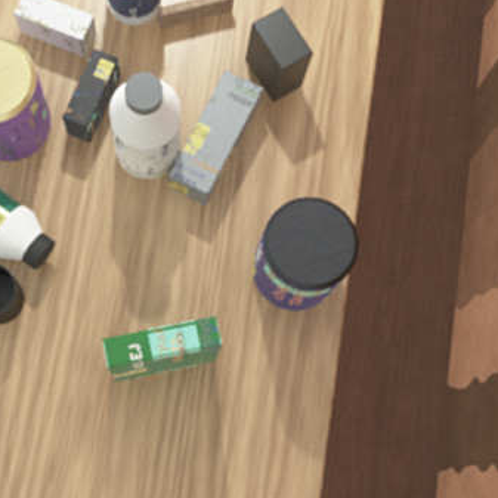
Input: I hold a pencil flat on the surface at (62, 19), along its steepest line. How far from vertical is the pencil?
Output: approximately 90 deg
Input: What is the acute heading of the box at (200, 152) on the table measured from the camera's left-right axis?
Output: approximately 64 deg
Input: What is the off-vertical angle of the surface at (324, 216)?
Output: approximately 90 deg
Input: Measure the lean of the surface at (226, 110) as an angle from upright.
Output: approximately 90 deg
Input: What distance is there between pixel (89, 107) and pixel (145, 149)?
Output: approximately 8 cm
